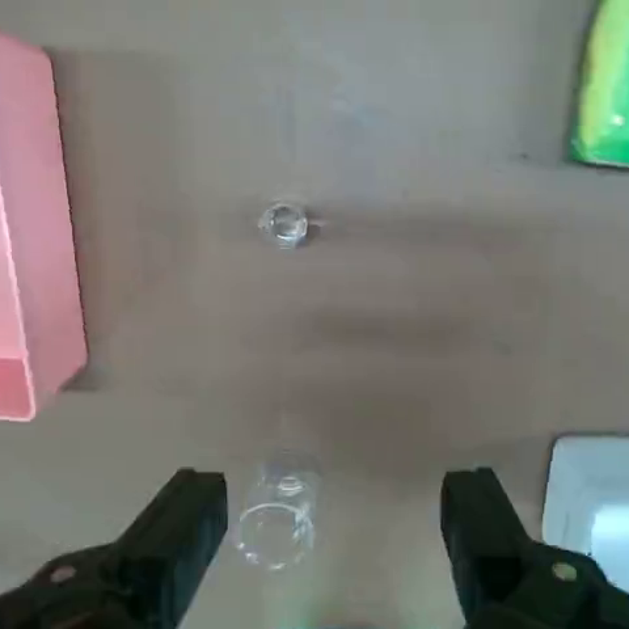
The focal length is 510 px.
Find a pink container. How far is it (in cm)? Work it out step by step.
Pixel: (22, 245)
Opposite edges: (16, 42), (16, 419)
Size in the image = 419 - 42 = 377 px
True size ≈ 31.2 cm
Distance from the camera = focal length × true size / size in the image = 510 × 31.2 / 377 = 42.2 cm
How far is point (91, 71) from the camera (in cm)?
44.5
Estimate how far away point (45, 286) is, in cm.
44.6
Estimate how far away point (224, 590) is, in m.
0.638
